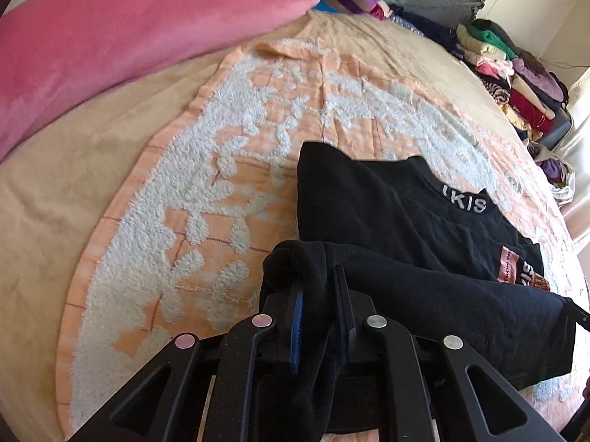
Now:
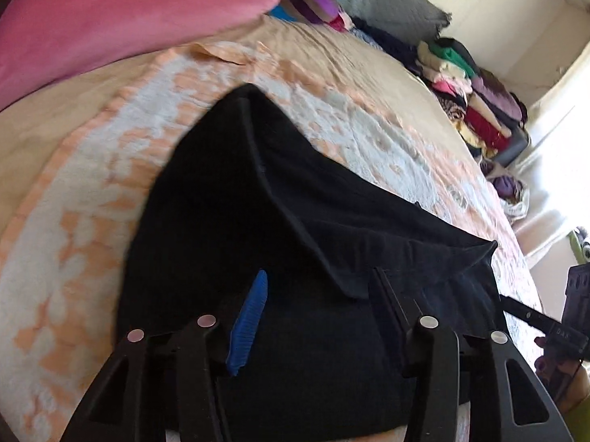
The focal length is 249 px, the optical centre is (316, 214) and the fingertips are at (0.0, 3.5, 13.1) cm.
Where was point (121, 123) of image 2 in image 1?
[210, 122]
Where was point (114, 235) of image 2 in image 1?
[232, 230]
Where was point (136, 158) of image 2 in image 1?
[238, 155]
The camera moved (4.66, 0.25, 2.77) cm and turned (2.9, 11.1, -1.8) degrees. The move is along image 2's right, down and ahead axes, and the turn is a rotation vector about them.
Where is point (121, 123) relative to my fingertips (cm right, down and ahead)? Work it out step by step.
In image 1: (210, 122)
Lens distortion: too large to triangulate
Estimated depth ≈ 17.7 cm
Right of the camera ≈ -19.2 cm
Down from the camera ≈ -9.0 cm
From the fingertips = (right, down, depth) − fingertips = (-19.2, -9.0, 17.7) − (0.0, 3.5, 13.1) = (-19.2, -12.5, 4.6) cm
Between the fingers? no
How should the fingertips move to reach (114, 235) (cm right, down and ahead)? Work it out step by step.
In image 1: (232, 230)
Lens distortion: too large to triangulate
Estimated depth ≈ 13.1 cm
Right of the camera ≈ -14.0 cm
Down from the camera ≈ 1.5 cm
From the fingertips = (right, down, depth) − fingertips = (-14.0, 1.5, 13.1) − (0.0, 3.5, 13.1) = (-14.0, -2.0, 0.0) cm
Between the fingers? no
